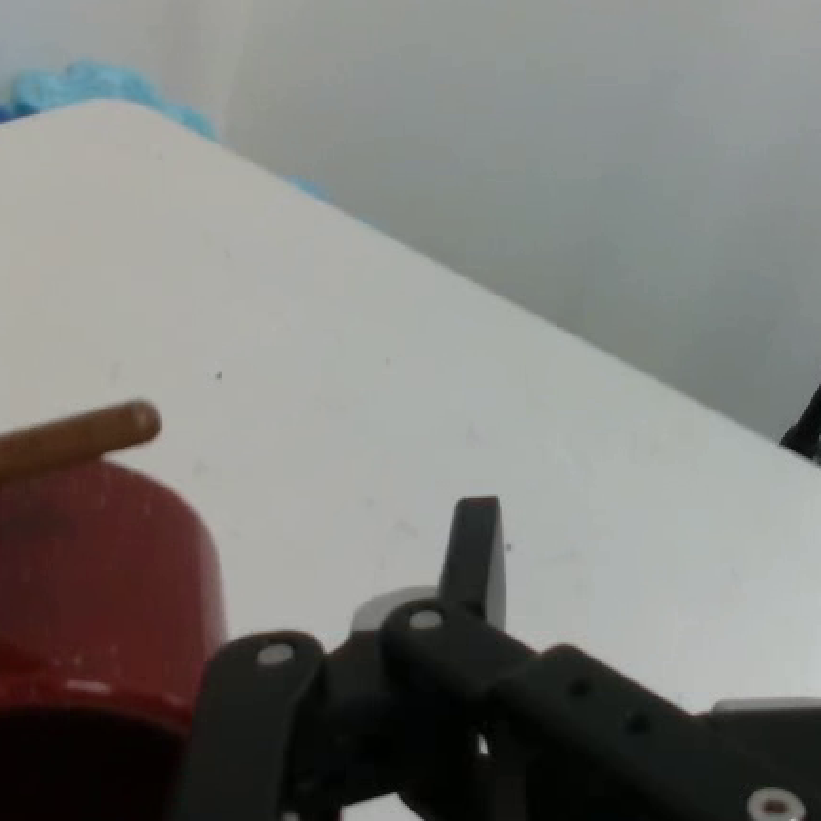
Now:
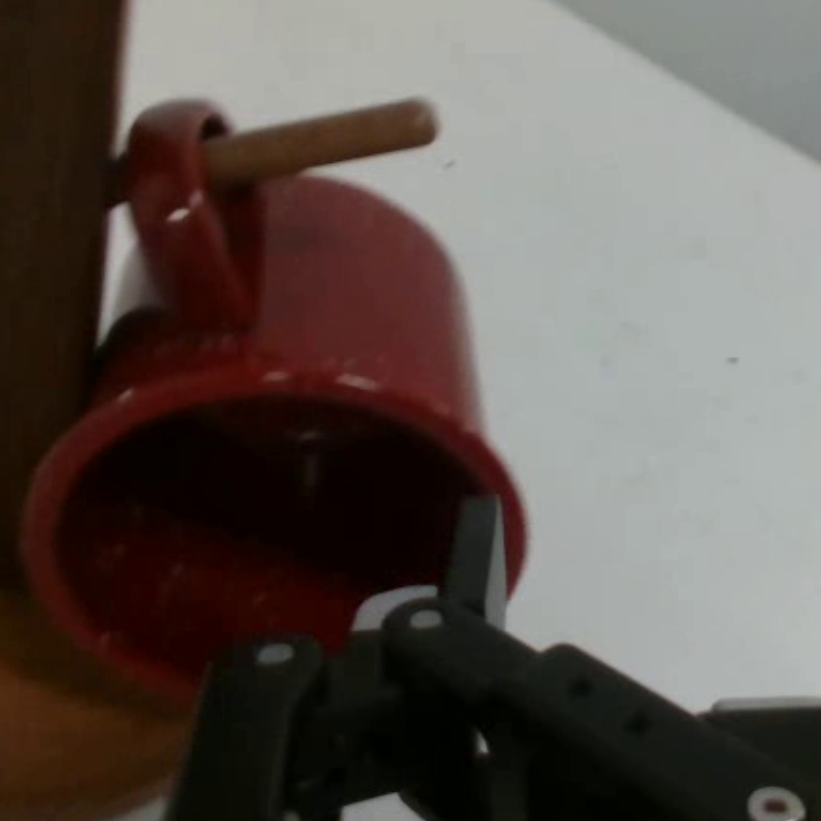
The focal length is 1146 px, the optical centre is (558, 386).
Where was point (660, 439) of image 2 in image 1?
hidden
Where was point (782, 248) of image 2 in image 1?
[550, 428]
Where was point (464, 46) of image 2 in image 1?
[232, 252]
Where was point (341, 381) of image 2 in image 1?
[69, 681]
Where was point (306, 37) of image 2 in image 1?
[66, 255]
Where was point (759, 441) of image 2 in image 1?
[535, 629]
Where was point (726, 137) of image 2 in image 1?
[494, 323]
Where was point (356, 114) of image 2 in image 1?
[78, 421]
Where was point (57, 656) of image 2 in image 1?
out of view
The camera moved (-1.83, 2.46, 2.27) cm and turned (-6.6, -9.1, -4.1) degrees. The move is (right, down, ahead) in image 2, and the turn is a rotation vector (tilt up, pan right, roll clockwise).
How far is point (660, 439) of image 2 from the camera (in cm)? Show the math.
Same point in image 1: hidden, so can't triangulate
Depth ~ 43.0 cm
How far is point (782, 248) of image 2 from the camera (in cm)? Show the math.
Same point in image 1: (550, 428)
Lens distortion: small
Corrected for the turn = (550, 428) rotated by (6.6, 9.1, 4.1) degrees = (735, 301)
Shift in y = 301 - 248 = 53 px
Pixels from centre = 301 - 386 = -85 px
Depth = (focal length * move down - pixels from centre * move ahead) / shift = (1146 * 2.46 - (-85) * 2.27) / 53 = (2819.16 - (-192.95)) / 53 = 3012.11 / 53 = 56.8 cm
